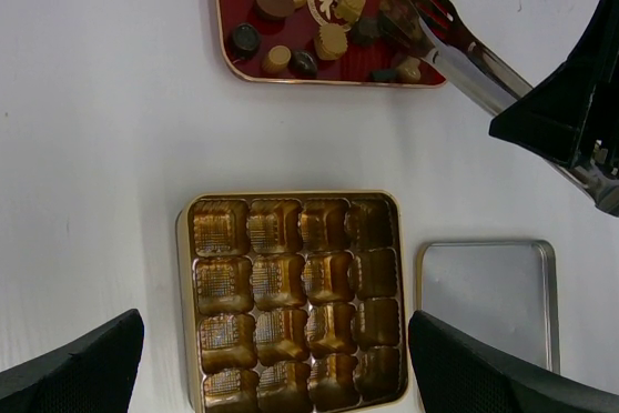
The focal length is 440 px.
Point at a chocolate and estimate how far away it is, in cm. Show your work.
Location: (245, 39)
Endpoints: (245, 23), (245, 58)
Size in pixels = 58 - 23 = 35 px
Real size: about 2.8 cm
Depth = focal length * real size / size in pixels = 440 * 2.8 / 35 = 35.2 cm
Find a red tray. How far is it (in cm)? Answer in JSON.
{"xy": [295, 32], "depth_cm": 39.4}
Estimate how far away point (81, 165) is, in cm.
33.7
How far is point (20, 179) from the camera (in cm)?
32.3
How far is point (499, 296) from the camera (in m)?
0.47
